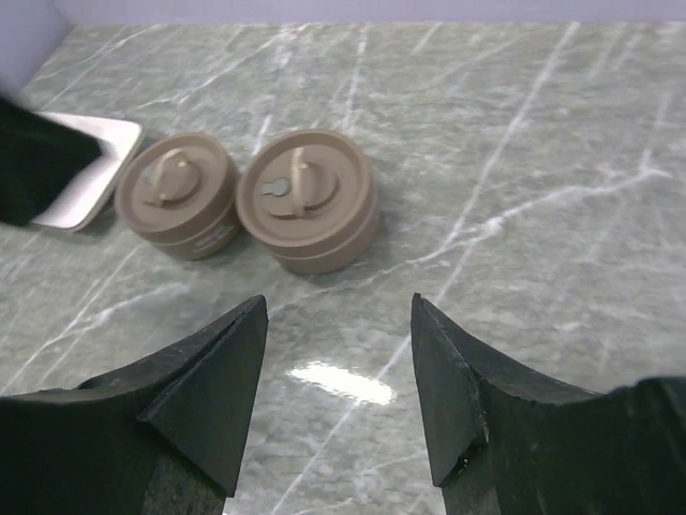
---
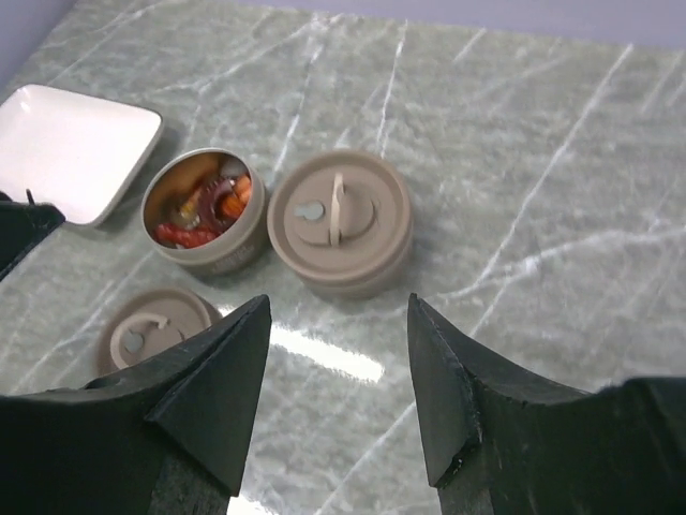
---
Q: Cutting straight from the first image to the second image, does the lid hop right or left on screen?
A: Right
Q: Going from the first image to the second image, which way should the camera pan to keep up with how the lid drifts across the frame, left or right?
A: Right
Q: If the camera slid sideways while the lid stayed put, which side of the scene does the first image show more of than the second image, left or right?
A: Right
